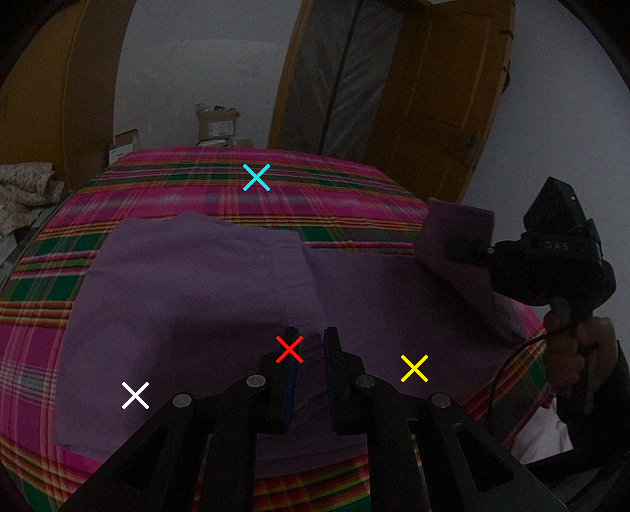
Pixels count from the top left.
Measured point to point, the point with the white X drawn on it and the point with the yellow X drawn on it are 6.9 inches apart.
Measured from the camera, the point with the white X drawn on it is 3.5 inches away.
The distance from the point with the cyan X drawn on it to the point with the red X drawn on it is 15.5 inches.
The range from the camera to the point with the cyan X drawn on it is 16.5 inches.
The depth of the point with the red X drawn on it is 3.8 inches.
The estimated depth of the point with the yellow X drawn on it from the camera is 5.9 inches.
